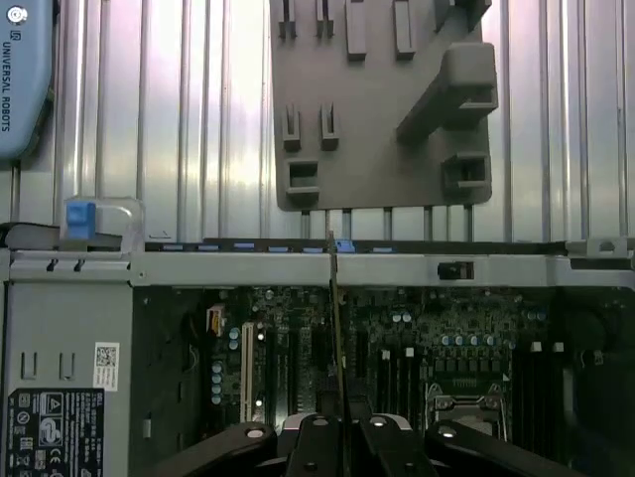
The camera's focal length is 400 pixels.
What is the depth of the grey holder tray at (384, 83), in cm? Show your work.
True size ≈ 20.0 cm
Edges: (275, 105), (496, 98)
Apparent size = sqrt((496 - 275)^2 + (105 - 98)^2) = 221 px
Depth = focal length * true size / apparent size = 400 * 20.0 / 221 = 36.2 cm
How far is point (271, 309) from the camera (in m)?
0.355
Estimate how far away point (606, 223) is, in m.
0.385
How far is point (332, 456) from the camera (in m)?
0.098
